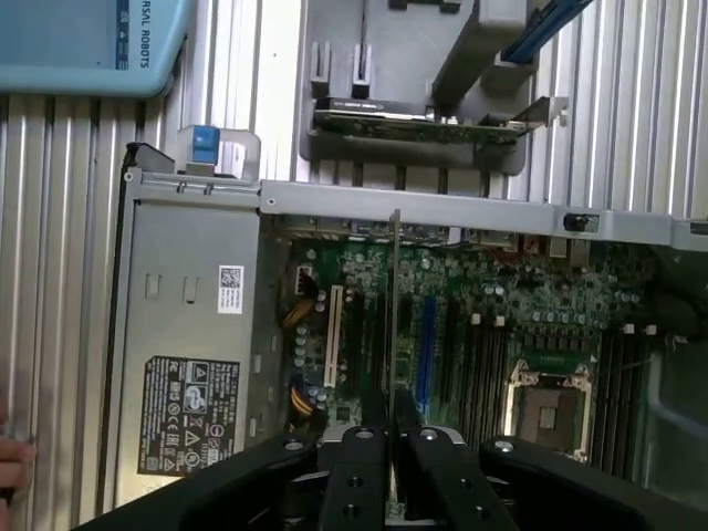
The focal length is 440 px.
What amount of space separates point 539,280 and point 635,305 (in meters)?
0.093

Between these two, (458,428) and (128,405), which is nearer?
(128,405)

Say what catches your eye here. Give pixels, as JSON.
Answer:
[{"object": "ram", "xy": [396, 298]}]

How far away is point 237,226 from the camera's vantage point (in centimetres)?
23.1

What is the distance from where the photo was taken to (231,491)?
8.4 centimetres

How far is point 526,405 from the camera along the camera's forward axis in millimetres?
386

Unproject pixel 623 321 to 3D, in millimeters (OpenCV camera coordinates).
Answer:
(243, 46, 387)

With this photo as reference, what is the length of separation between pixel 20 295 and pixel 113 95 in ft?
0.650

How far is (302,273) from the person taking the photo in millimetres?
354

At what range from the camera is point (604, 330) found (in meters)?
0.388

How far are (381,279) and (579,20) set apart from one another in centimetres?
31.2

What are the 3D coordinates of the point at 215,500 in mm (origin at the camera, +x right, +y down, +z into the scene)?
(-26, 43, 81)

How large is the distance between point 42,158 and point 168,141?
0.375 ft

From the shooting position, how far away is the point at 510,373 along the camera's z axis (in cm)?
38.6

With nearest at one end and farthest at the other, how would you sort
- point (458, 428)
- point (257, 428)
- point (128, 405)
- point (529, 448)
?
point (529, 448)
point (128, 405)
point (257, 428)
point (458, 428)

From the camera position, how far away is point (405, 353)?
384 millimetres

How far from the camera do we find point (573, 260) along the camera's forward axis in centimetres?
35.7

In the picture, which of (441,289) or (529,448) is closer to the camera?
(529,448)
